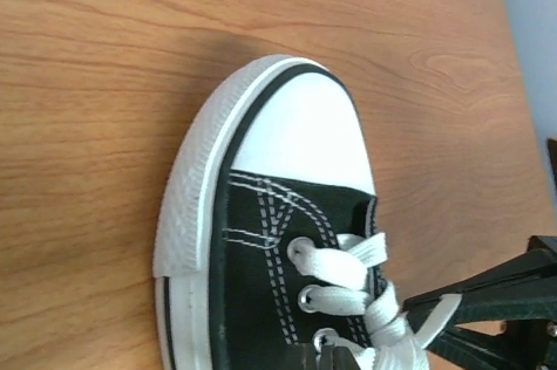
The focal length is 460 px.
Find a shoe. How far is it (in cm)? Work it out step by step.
Location: (269, 254)
Opposite edges: (156, 289), (385, 254)
Size in the image = √((385 - 156)² + (289 - 254)²) = 232 px
Actual size ≈ 7.8 cm
Depth = focal length × actual size / size in the image = 460 × 7.8 / 232 = 15.5 cm
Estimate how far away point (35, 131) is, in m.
0.132
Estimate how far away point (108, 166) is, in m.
0.147
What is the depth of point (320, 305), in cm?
15.4
